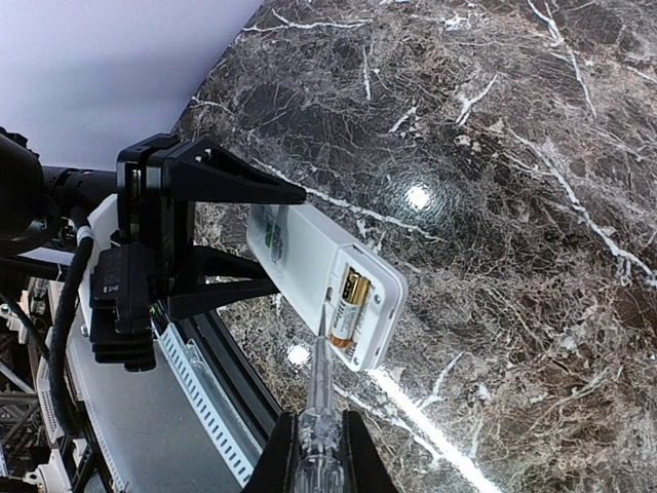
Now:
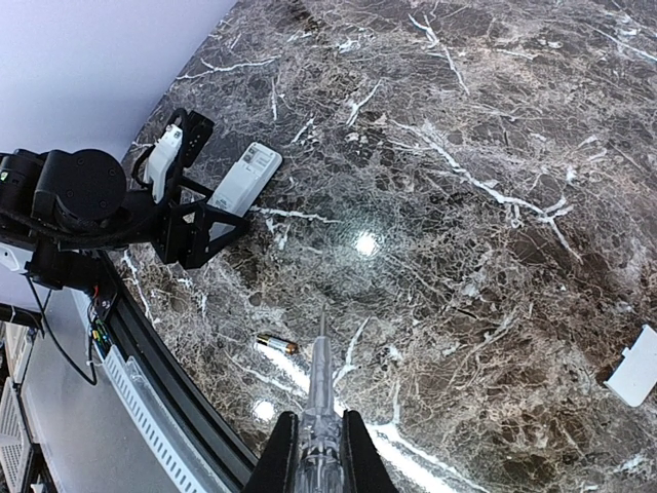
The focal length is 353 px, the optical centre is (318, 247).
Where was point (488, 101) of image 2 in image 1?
[615, 130]
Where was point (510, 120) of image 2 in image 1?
[636, 160]
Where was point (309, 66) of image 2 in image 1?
[409, 39]
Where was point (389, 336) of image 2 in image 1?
[481, 374]
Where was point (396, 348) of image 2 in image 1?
[486, 388]
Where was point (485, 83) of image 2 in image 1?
[613, 107]
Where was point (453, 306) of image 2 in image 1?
[549, 356]
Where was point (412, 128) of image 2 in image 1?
[531, 145]
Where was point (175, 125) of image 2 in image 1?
moved
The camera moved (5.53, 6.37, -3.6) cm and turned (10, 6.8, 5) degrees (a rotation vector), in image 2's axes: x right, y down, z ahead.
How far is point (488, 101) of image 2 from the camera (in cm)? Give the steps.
In image 1: (615, 130)
Lens distortion: too large to triangulate
Depth ≈ 30.2 cm
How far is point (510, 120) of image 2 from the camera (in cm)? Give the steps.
In image 1: (636, 160)
Lens distortion: too large to triangulate
Depth ≈ 28.5 cm
